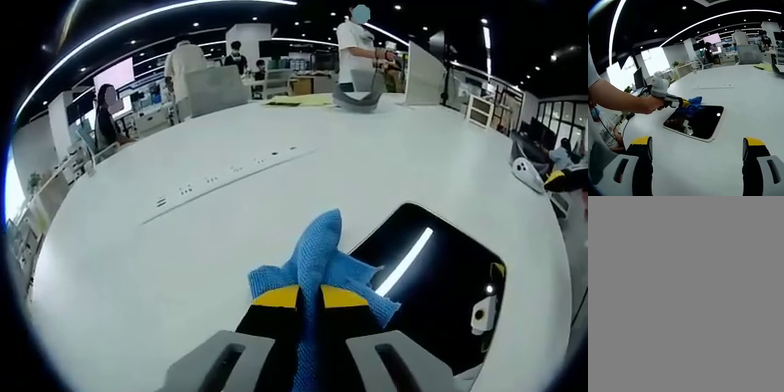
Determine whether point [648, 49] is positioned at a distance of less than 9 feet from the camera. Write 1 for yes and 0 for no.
0
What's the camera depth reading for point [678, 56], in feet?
18.8
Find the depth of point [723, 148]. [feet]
0.6
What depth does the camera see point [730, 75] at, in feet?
1.9
